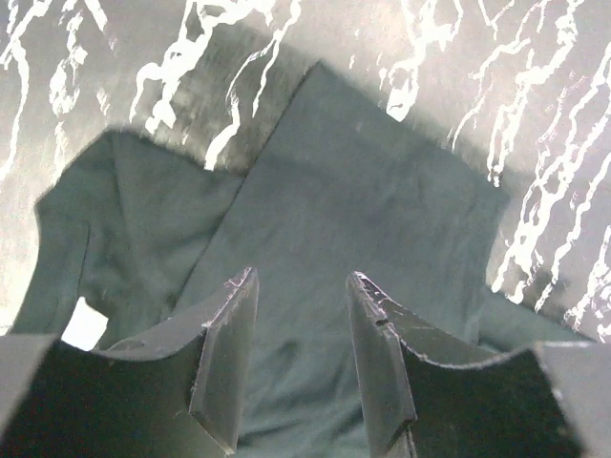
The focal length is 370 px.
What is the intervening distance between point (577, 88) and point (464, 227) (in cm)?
13.3

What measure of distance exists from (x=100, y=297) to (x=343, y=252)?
0.536 feet

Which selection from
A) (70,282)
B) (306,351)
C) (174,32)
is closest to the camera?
(174,32)

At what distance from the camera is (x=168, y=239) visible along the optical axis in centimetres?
23.9

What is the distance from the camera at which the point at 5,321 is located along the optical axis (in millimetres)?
229

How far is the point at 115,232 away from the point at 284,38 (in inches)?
6.22

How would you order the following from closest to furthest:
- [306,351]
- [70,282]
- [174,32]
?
[174,32] < [70,282] < [306,351]

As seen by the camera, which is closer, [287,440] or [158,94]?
[158,94]

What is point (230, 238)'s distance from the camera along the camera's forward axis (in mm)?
247

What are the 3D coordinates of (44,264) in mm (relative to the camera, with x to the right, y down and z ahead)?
(-161, 20, 226)

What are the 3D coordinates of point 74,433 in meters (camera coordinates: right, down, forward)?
(-0.026, 0.023, 0.042)

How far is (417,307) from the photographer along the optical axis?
0.290 metres

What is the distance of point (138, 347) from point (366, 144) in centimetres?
21.1

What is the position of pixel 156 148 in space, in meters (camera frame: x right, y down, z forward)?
(-0.091, -0.051, 0.225)

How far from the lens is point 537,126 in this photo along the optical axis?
0.902ft

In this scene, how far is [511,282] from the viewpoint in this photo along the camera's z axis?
0.995 ft

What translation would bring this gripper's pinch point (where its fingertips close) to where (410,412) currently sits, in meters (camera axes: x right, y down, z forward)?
(0.021, 0.013, -0.083)

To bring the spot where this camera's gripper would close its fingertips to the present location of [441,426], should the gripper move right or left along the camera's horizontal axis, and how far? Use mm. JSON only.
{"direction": "right", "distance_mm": 23}

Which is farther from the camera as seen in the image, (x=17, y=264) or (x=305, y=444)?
(x=305, y=444)

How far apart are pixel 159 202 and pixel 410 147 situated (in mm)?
171

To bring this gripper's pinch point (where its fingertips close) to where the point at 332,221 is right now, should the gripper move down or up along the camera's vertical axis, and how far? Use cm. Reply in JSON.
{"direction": "up", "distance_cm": 2.7}

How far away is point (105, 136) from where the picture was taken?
0.707 ft

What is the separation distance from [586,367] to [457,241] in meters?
0.266

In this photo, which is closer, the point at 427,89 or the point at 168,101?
the point at 168,101

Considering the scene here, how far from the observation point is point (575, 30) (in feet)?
0.865

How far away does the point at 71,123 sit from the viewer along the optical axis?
8.35 inches

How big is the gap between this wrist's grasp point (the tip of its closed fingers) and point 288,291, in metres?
0.118
